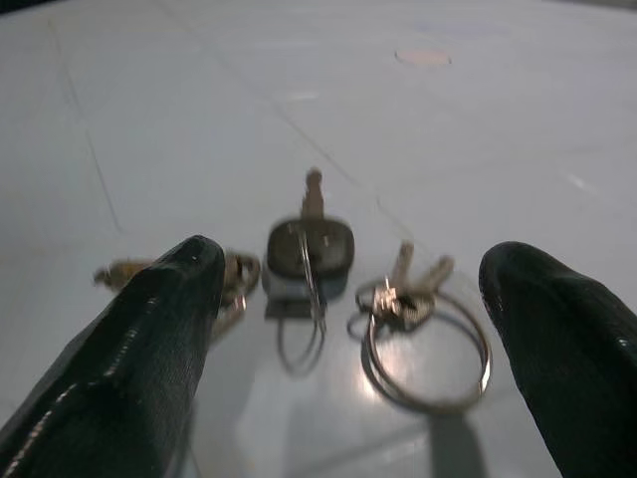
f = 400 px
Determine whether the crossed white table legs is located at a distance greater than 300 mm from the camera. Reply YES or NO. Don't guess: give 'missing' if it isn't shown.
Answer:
missing
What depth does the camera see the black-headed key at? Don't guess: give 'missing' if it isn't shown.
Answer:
146 mm
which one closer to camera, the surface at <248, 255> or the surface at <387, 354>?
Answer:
The surface at <387, 354>
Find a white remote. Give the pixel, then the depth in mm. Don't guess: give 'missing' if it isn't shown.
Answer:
missing
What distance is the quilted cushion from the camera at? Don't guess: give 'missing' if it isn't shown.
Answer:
missing
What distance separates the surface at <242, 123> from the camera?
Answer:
239 mm
